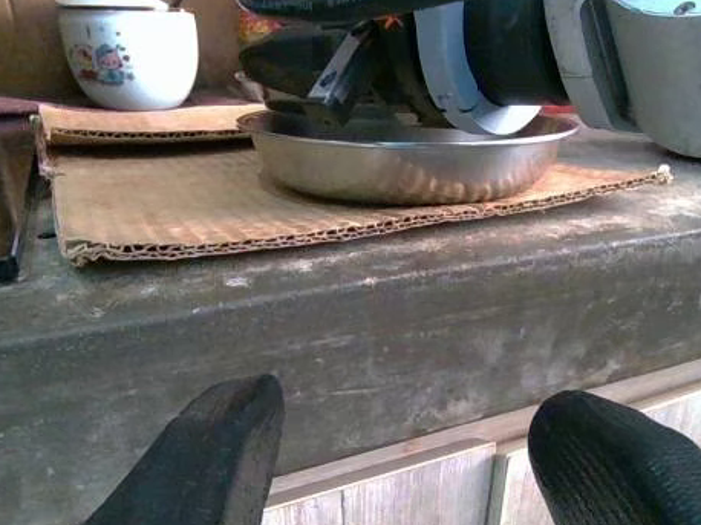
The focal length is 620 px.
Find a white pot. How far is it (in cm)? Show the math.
Position in the image: (132, 58)
Edge pixels: (67, 57), (198, 61)
Span in the image = √((198 − 67)² + (61 − 57)²) = 131 px
Real span ≈ 11.7 cm
Distance from the camera = focal length × real span / span in the image = 620 × 11.7 / 131 = 55.4 cm
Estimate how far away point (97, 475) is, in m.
0.21
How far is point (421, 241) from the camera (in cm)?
25.6
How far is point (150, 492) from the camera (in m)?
0.07
